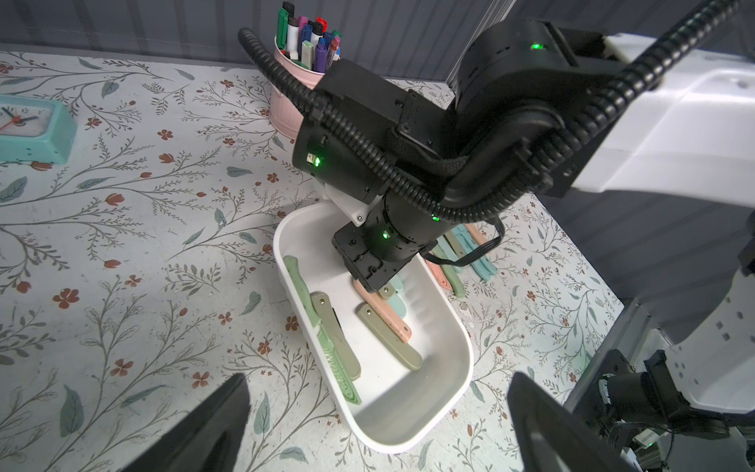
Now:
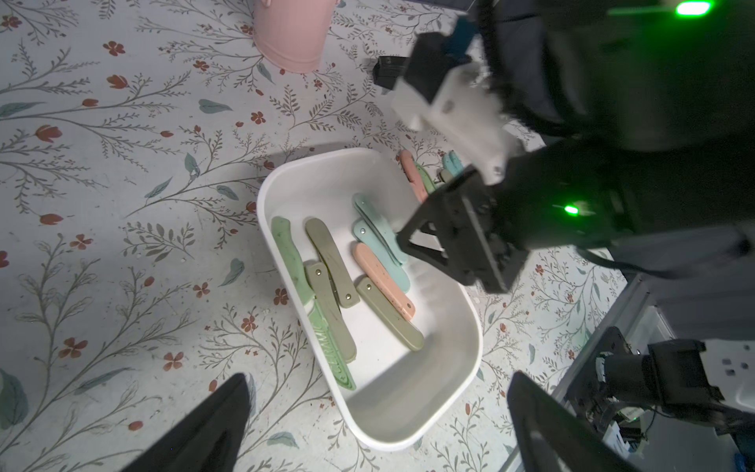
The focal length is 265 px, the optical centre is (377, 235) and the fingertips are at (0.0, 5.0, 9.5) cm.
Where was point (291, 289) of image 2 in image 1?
[302, 313]
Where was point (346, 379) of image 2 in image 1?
[352, 395]
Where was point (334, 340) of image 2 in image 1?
[339, 359]
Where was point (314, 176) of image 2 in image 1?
[318, 220]
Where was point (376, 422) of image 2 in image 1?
[380, 435]
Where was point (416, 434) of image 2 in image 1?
[415, 436]
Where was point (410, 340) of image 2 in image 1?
[409, 360]
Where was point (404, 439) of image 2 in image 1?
[404, 442]
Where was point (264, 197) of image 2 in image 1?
[279, 238]
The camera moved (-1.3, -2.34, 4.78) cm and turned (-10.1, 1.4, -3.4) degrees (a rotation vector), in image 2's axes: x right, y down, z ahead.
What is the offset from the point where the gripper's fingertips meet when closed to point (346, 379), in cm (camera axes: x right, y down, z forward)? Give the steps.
In image 1: (352, 395)
Lens distortion: small
Corrected for the turn = (352, 395) rotated by (10.1, -1.4, 3.4) degrees = (340, 335)
Disparity in y = 335 - 379 = -44 px
Pixels from centre = 335 - 235 = 100 px
Depth = (focal length · move down - pixels from centre · move ahead) / disparity = (265 · (-2.34) - 100 · 4.78) / (-44) = (-620.1 - 478) / (-44) = -1098.1 / (-44) = 25.0 cm
Right of the camera ≈ -2.9 cm
Down from the camera ≈ 12.7 cm
From the fingertips = (right, down, depth) - fingertips = (-2.9, 12.7, 25.0) - (0.0, 5.0, 9.5) = (-2.9, 7.7, 15.5) cm
Between the fingers? no
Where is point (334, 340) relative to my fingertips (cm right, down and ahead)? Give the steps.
In image 1: (339, 359)
Lens distortion: small
Corrected for the turn = (339, 359) rotated by (10.1, -1.4, 3.4) degrees = (329, 304)
Disparity in y = 304 - 340 = -36 px
Pixels from centre = 304 - 235 = 69 px
Depth = (focal length · move down - pixels from centre · move ahead) / disparity = (265 · (-2.34) - 69 · 4.78) / (-36) = (-620.1 - 329.82) / (-36) = -949.92 / (-36) = 26.4 cm
Right of the camera ≈ -4.3 cm
Down from the camera ≈ 9.7 cm
From the fingertips = (right, down, depth) - fingertips = (-4.3, 9.7, 26.4) - (0.0, 5.0, 9.5) = (-4.3, 4.7, 16.9) cm
Between the fingers? no
